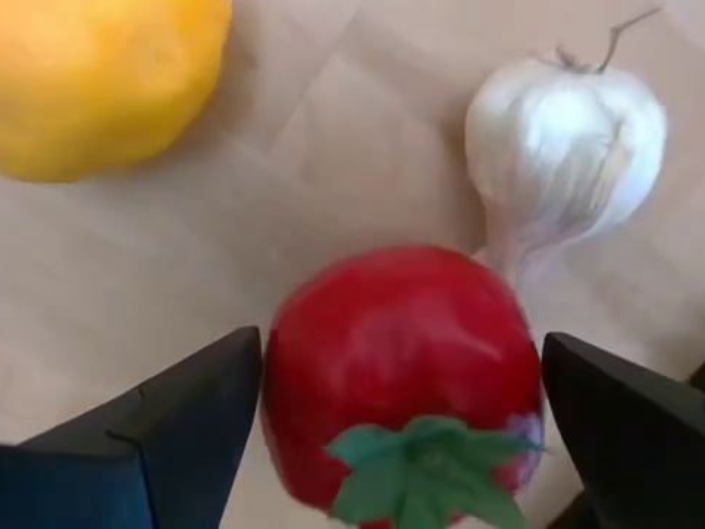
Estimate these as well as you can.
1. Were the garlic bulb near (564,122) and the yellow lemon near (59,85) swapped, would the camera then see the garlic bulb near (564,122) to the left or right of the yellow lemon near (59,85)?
Left.
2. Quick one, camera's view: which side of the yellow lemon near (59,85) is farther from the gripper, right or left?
Left.
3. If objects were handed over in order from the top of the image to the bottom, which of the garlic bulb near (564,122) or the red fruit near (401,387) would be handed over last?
The red fruit.
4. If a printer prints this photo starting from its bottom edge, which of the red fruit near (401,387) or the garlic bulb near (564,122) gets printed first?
The red fruit.
